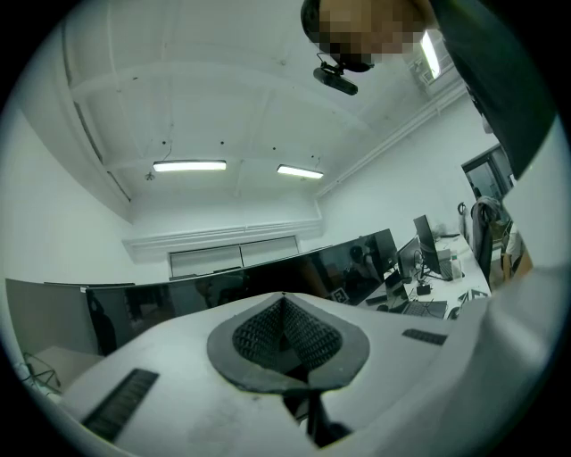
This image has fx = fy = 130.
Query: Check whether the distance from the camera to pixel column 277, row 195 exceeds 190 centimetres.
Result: Yes
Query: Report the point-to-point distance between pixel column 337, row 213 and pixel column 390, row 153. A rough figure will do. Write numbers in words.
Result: Two hundred twenty-two centimetres
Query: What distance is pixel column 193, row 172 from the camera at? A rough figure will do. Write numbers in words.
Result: Two hundred sixty-two centimetres
